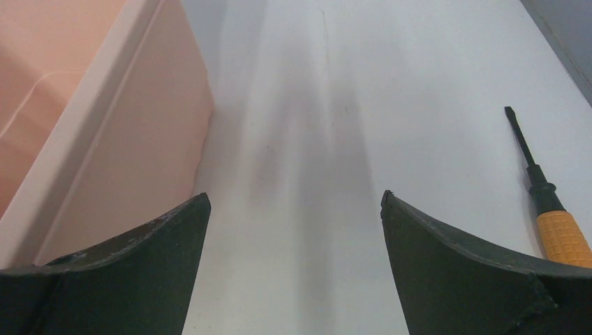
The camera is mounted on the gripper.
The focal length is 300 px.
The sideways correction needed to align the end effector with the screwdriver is 17.3cm right.
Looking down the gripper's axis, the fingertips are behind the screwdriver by 0.5cm.
